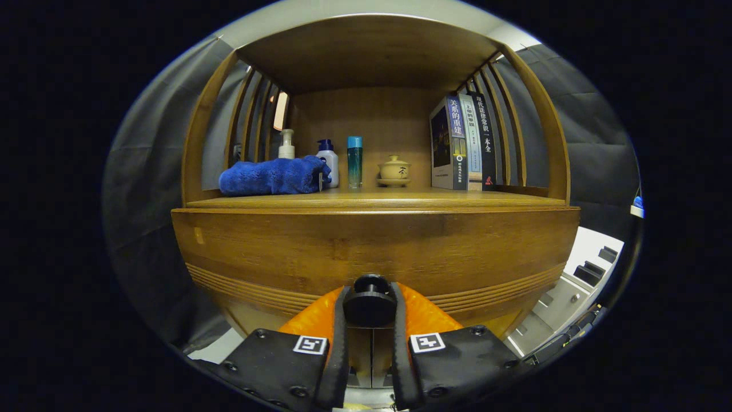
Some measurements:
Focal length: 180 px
Query: Which lies at a shorter distance from the camera: pixel (x=312, y=150) or the folded blue towel at pixel (x=274, y=175)?
Result: The folded blue towel at pixel (x=274, y=175)
Query: how far away is the teal bottle at pixel (x=354, y=162) from the camera in this shot
Result: 44.8 cm
Query: What's the length of the vector from pixel (x=506, y=112) to the teal bottle at pixel (x=354, y=162)?
Result: 39.3 cm
Query: Please tell me whether the small lidded teacup at pixel (x=394, y=169) or pixel (x=295, y=146) is farther from the camera.
Result: Pixel (x=295, y=146)
Query: Give me the depth of the white pump bottle at pixel (x=287, y=145).
Result: 44.2 cm
Query: When you look at this picture and think about how far things are from the camera, which would you say is nearer, pixel (x=251, y=215) or pixel (x=342, y=110)?
Result: Pixel (x=251, y=215)
Query: What depth does the camera see pixel (x=250, y=120) at?
Result: 31.1 cm
